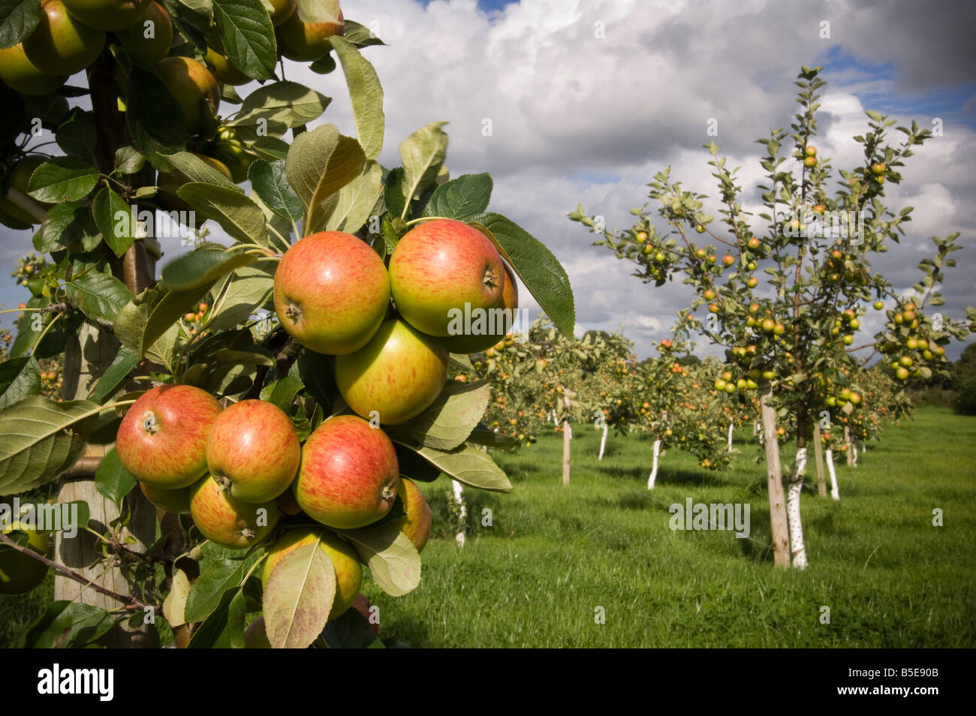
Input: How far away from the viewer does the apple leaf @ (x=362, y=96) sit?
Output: 45.5 cm
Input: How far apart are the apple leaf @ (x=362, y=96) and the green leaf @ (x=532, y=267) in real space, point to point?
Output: 15.3 cm
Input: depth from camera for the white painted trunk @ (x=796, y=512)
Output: 306.0 cm
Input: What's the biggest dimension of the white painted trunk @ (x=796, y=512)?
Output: 50.5 cm
